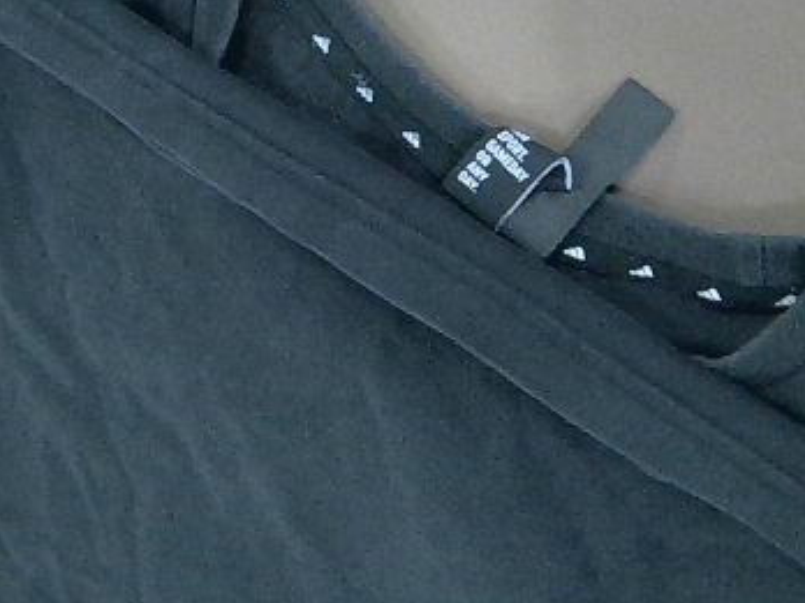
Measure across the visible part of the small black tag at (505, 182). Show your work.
Physical size ≈ 2.9 cm
Edges: (474, 214), (543, 145)
Size in pixels = √((543 - 474)² + (214 - 145)²) = 98 px
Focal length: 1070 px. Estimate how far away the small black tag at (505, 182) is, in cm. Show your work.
Depth = focal length × physical size / size in pixels = 1070 × 2.9 / 98 = 31.7 cm
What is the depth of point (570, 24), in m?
0.294
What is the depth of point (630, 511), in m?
0.320
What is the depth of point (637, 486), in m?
0.317
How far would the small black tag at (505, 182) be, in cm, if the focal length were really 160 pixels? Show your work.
Depth = focal length × physical size / size in pixels = 160 × 2.9 / 98 = 4.7 cm
